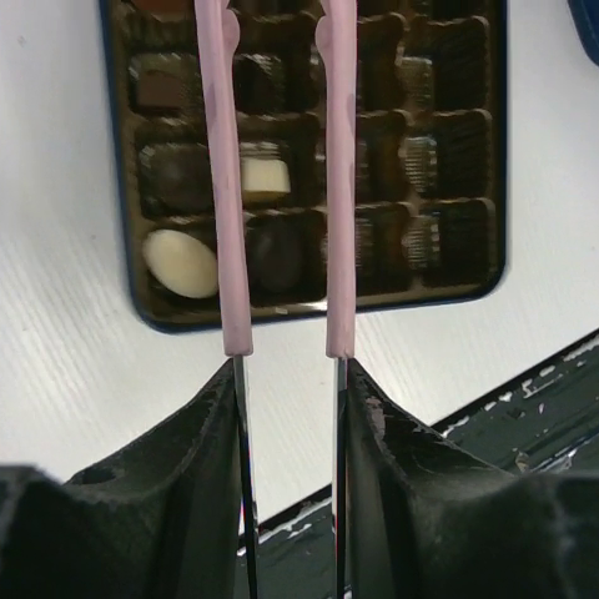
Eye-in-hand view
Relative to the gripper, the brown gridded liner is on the right.
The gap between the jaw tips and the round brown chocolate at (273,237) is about 12.3 centimeters.
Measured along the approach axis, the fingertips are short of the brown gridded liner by 18.1 centimeters.
